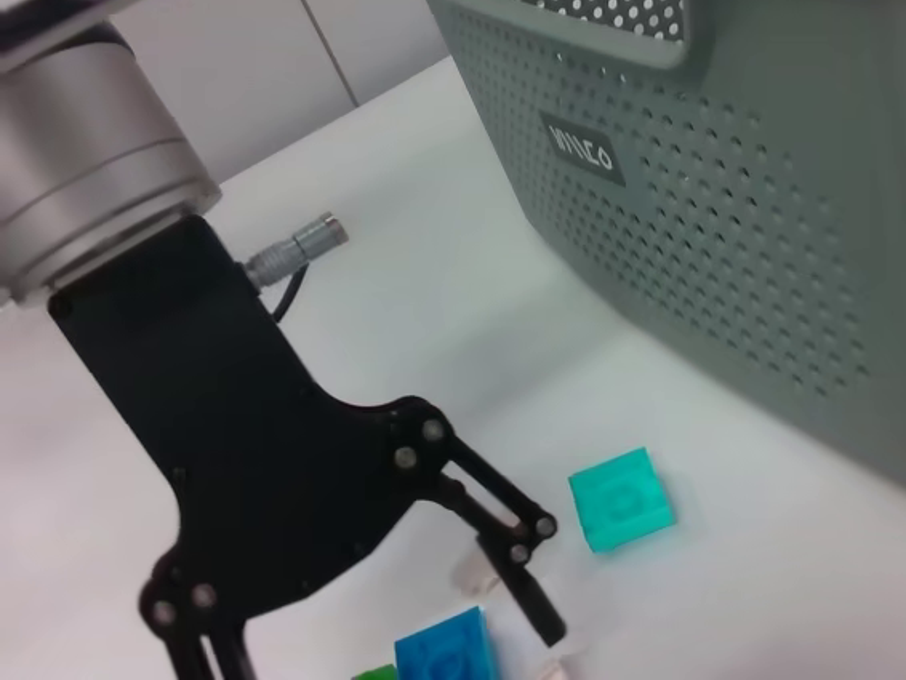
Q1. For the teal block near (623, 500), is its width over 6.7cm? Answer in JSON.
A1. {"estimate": false}

